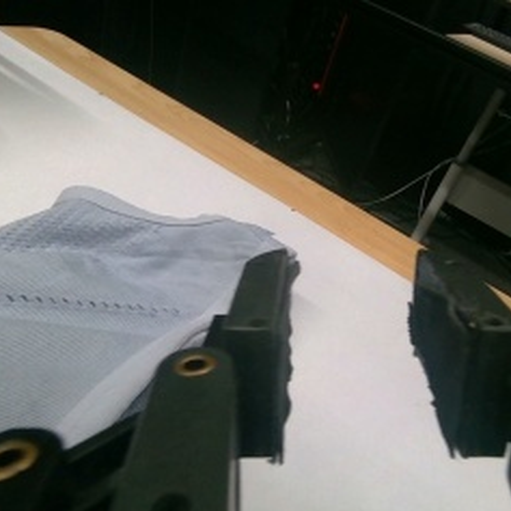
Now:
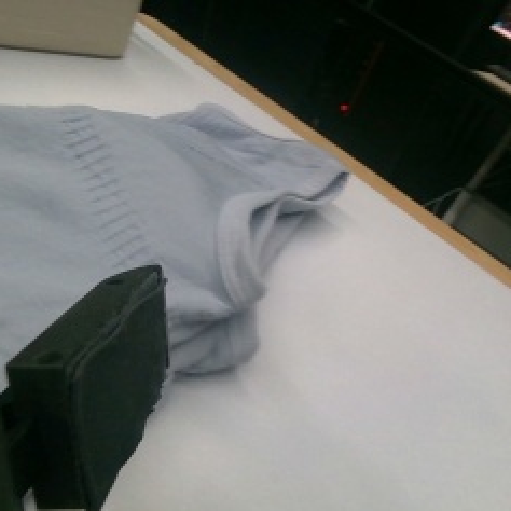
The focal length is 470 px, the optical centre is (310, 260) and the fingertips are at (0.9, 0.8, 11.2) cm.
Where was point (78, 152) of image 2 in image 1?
out of view
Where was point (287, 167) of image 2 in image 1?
[203, 264]
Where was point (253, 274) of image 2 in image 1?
out of view
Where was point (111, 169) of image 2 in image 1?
out of view
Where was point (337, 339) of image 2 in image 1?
out of view
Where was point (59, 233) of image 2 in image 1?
out of view
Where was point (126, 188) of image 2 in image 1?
out of view
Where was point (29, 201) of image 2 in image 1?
out of view
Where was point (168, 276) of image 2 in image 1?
out of view
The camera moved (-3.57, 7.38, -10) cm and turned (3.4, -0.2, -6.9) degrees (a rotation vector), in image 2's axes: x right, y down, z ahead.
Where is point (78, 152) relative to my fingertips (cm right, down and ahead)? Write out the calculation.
Match in image 1: out of view, so can't triangulate
Estimated depth ≈ 19.7 cm
Right of the camera = (x - centre x) * depth / focal length = (78 - 310) * 19.7 / 470 = -9.7 cm
Down from the camera = (y - centre y) * depth / focal length = (152 - 260) * 19.7 / 470 = -4.5 cm
Offset = (right, down, depth) - fingertips = (-9.7, -4.5, 19.7) - (0.9, 0.8, 11.2) = (-10.6, -5.3, 8.5) cm
Between the fingers? no
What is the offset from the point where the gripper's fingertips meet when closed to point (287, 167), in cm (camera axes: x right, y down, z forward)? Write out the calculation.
Match in image 1: (203, 264)
Lens distortion: small
Corrected for the turn = (203, 264) rotated by (-3.4, 0.2, 6.9) degrees = (203, 279)
Disparity in y = 279 - 167 = 112 px
Pixels from centre = 279 - 260 = 19 px
Depth = (focal length * move down - pixels from centre * move ahead) / disparity = (470 * 7.38 - 19 * (-10)) / 112 = (3468.6 - (-190)) / 112 = 3658.6 / 112 = 32.7 cm
Right of the camera = (x - centre x) * depth / focal length = (287 - 310) * 32.7 / 470 = -1.6 cm
Down from the camera = (y - centre y) * depth / focal length = (167 - 260) * 32.7 / 470 = -6.5 cm
Offset = (right, down, depth) - fingertips = (-1.6, -6.5, 32.7) - (0.9, 0.8, 11.2) = (-2.5, -7.3, 21.5) cm
Between the fingers? no
